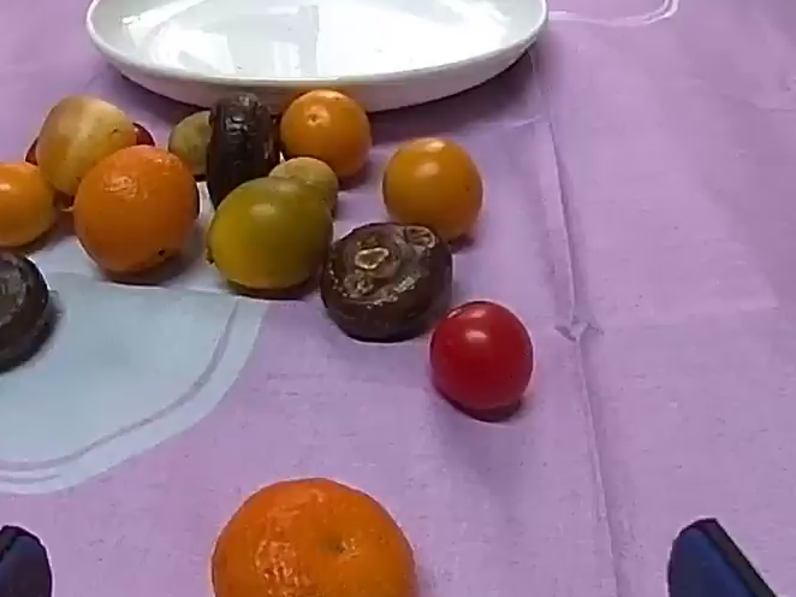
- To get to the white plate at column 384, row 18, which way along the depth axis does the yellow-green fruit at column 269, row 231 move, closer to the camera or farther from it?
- farther
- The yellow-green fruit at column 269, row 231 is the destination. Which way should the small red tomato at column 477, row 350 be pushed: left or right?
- left
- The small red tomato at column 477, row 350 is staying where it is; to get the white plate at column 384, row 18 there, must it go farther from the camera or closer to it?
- closer
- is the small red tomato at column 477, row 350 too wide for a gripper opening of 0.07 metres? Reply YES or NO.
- NO
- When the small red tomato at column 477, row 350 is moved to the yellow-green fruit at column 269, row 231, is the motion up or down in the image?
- up
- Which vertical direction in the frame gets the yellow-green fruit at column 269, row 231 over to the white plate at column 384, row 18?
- up
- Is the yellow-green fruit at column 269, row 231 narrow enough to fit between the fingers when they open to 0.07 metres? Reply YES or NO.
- YES
